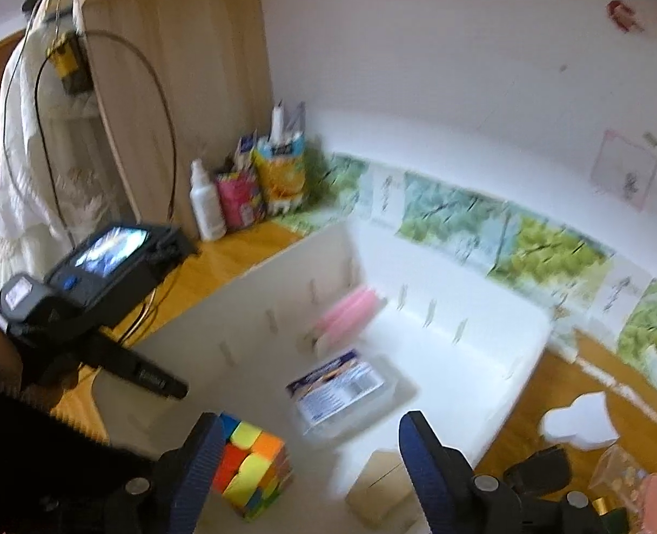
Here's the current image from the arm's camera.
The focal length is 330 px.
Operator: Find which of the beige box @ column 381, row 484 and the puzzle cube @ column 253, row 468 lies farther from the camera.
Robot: The beige box
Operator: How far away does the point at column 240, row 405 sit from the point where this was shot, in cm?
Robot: Approximately 27.6 cm
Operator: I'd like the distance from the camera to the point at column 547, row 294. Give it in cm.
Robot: Approximately 37.7 cm
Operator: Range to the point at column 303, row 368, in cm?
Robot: Approximately 30.8 cm
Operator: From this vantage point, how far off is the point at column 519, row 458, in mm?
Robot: Approximately 215 mm
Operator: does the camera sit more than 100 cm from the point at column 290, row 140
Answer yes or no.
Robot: No
